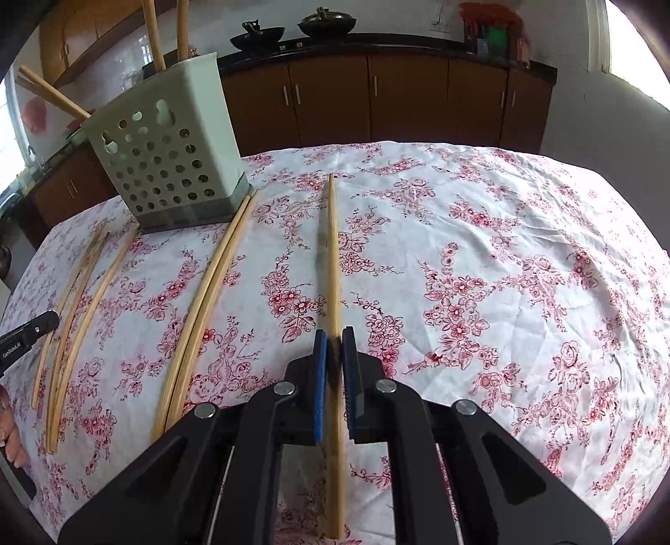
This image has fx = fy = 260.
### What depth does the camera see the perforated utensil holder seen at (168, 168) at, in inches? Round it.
~7 in

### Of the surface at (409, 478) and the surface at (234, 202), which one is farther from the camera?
The surface at (234, 202)

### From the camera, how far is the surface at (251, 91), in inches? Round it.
~39 in

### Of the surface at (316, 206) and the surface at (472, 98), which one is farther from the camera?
The surface at (472, 98)

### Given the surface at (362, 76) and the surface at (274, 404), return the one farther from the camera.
The surface at (362, 76)

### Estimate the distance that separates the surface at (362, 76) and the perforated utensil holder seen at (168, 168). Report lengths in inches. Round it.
~47 in

